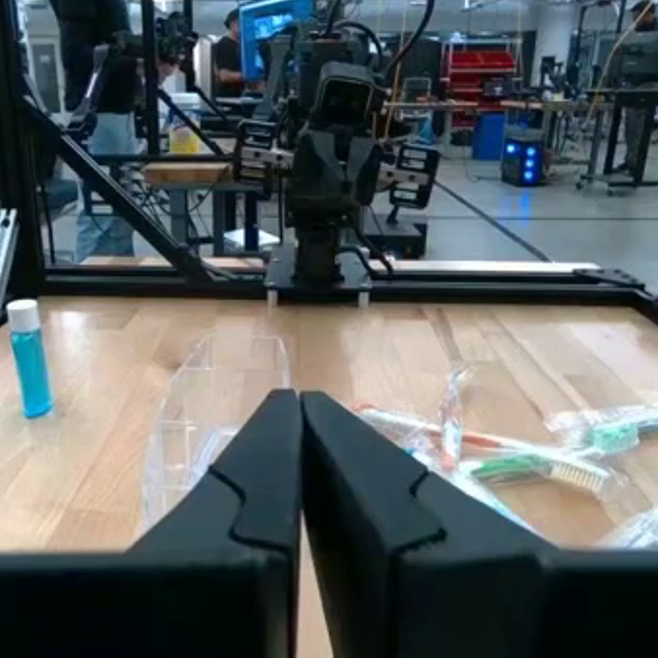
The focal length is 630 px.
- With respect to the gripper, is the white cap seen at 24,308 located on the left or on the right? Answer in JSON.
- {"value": "left"}
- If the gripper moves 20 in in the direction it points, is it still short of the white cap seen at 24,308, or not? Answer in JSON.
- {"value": false}
